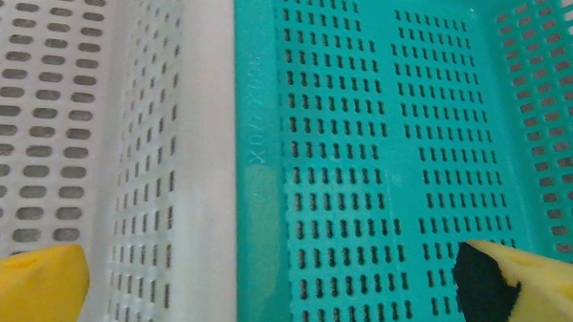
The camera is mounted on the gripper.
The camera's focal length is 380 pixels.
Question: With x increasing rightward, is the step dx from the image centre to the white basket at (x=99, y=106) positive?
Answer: no

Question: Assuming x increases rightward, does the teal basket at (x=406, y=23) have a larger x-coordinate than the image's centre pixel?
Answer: yes

